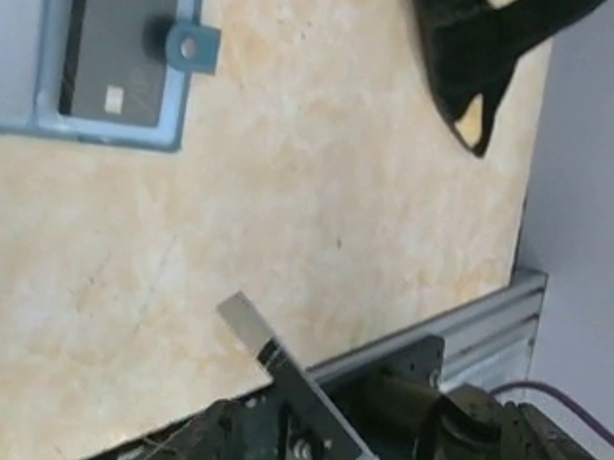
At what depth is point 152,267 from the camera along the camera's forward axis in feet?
1.426

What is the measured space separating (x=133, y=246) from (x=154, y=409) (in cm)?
9.8

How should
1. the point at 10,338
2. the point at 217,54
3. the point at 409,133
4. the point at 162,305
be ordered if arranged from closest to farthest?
the point at 10,338
the point at 217,54
the point at 162,305
the point at 409,133

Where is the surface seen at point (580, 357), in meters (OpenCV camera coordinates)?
(0.286, 0.133, 0.841)

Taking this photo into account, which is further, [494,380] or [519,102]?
[494,380]

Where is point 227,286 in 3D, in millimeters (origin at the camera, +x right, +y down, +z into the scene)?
(-45, 33, 483)

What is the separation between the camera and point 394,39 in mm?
551

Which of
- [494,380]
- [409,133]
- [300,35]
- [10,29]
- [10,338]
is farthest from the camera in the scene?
[494,380]

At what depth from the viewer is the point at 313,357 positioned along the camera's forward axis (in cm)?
56.8

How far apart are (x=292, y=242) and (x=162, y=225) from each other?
0.357ft

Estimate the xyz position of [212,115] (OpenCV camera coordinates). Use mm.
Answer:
(-48, -58, 443)

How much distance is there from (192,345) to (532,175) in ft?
1.618

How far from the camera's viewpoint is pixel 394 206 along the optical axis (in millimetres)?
601

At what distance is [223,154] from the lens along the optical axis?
45.4 cm

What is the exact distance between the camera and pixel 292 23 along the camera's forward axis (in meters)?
0.474

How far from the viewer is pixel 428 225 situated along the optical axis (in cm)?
64.4

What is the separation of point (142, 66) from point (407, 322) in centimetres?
34.5

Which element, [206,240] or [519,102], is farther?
[519,102]

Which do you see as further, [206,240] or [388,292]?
[388,292]

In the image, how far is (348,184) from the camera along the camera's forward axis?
1.802 ft

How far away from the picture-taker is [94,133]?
0.375 m

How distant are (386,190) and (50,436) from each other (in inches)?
11.25

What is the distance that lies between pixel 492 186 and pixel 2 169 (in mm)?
455
